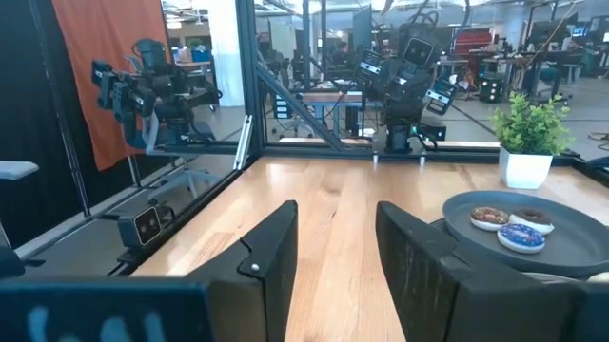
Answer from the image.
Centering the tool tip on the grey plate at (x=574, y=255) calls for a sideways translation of 32.0 centimetres right.
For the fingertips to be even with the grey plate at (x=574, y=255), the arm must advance 22.2 centimetres.
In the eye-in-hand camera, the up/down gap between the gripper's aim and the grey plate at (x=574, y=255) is 17.3 centimetres down.
